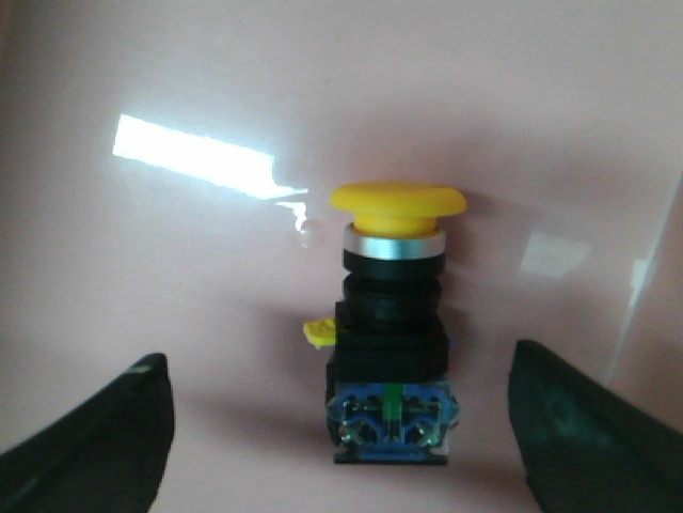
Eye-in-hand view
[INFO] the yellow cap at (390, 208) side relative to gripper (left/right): right
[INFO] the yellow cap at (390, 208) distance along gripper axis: 3.1 cm
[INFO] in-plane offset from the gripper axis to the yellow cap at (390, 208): right: 1.0 cm; up: 3.2 cm
